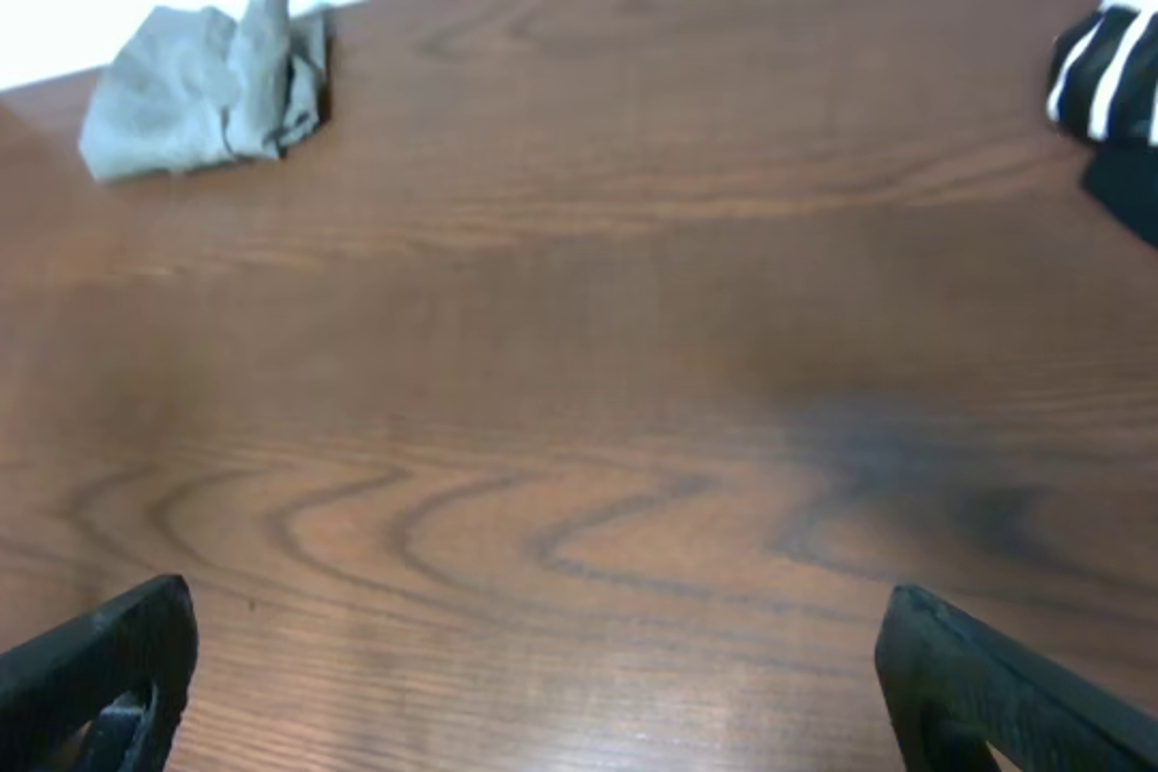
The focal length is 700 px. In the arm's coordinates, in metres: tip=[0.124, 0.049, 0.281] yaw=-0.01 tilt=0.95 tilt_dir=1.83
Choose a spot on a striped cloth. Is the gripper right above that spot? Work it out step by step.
Striped cloth: pixel (1139, 61)
Where the gripper would land: (742, 711)
Error right in the image ≈ 0.234 m
Error up in the image ≈ 0.291 m
Image right, in the arm's axes = (cos(yaw), sin(yaw)) = (cos(-0.01), sin(-0.01)) = (1.000, -0.010)
Image up, in the arm's axes = (-sin(yaw), cos(yaw)) = (0.010, 1.000)
Move = error right * image right + error up * image up = 0.234 * (1.000, -0.010) + 0.291 * (0.010, 1.000) = (0.237, 0.289) m
Target = tip + move = (0.124, 0.049) + (0.237, 0.289) = (0.361, 0.338) m
Distance to move = sqrt(0.237^2 + 0.289^2) = 0.374 m
Lined up (within 0.02 m)? 0.374 >= 0.02, so no
